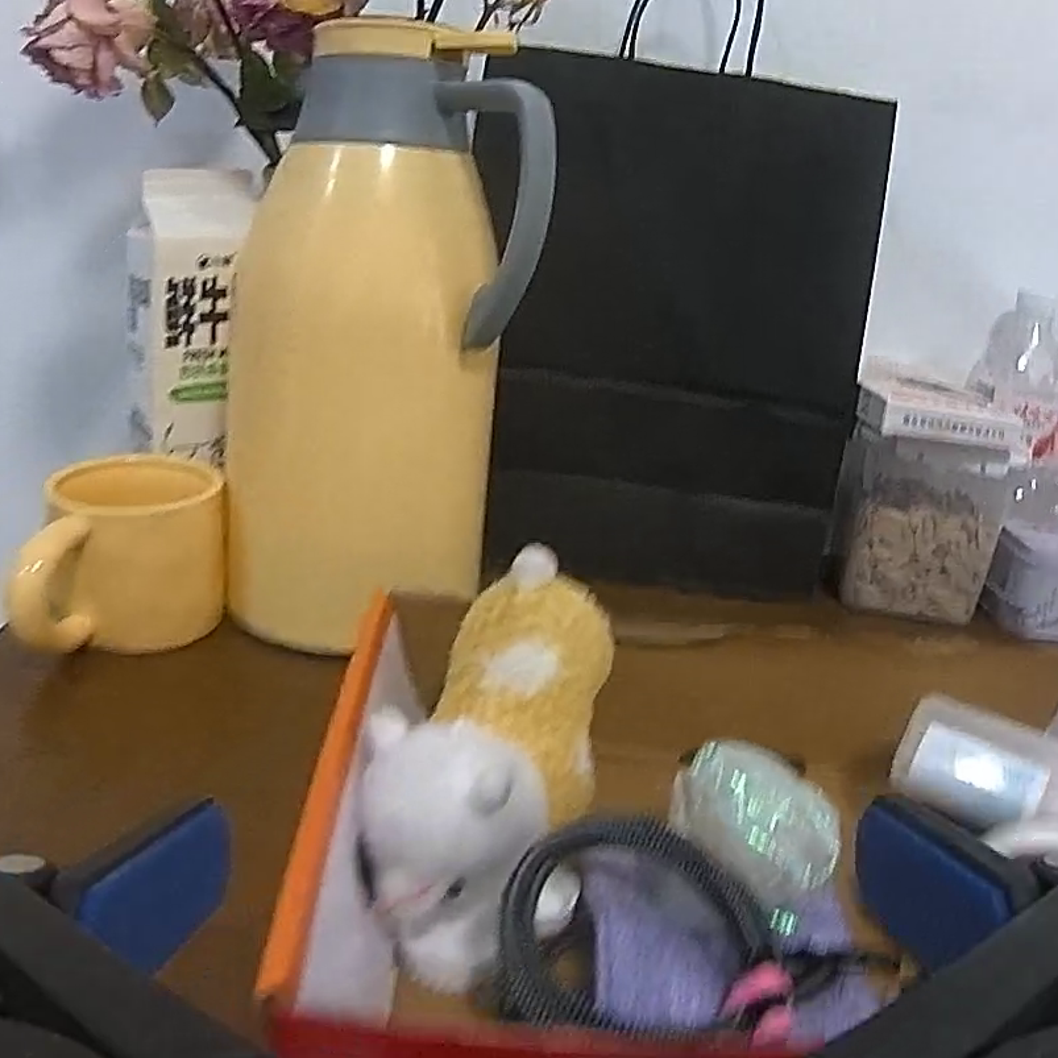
Question: Exchanging the mug seen at (123,569) with the jug seen at (378,302), does the mug seen at (123,569) travel toward the image's left or right side?
Answer: Right.

Question: Which sits closer to the frame's right border: the mug seen at (123,569) or the jug seen at (378,302)?
Answer: The jug.

